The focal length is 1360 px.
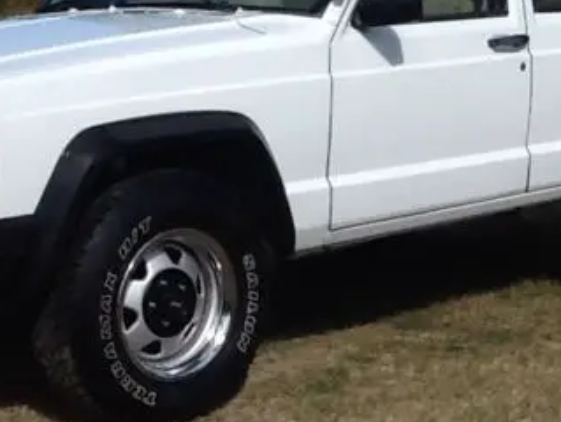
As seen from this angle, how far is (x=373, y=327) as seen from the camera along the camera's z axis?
568 cm

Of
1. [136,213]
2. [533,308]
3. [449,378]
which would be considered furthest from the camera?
[533,308]

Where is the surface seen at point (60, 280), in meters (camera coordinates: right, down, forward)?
(-0.66, 0.21, 4.09)

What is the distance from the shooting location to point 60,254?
4045 millimetres

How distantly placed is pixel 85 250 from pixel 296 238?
2.95ft

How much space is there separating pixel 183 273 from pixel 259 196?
0.39m

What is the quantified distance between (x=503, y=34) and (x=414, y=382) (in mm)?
1465

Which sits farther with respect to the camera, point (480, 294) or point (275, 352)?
point (480, 294)

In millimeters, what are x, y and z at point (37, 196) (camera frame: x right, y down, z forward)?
(-706, -43, 3945)

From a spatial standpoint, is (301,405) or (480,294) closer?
(301,405)

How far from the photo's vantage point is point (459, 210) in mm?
5317

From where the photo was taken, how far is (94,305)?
410cm

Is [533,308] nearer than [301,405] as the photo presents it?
No

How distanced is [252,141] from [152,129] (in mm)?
415

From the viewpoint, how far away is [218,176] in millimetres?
4557

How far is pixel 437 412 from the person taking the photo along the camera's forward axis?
4558 mm

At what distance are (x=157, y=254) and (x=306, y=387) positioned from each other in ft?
2.71

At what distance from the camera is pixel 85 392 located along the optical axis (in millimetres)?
4177

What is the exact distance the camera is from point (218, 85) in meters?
4.40

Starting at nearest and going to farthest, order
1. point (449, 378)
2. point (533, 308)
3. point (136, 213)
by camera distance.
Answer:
point (136, 213), point (449, 378), point (533, 308)

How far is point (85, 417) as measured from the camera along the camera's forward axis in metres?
4.30

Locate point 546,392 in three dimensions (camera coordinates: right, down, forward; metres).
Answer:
(0.92, 0.63, 4.78)

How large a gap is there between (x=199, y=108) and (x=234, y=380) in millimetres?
922
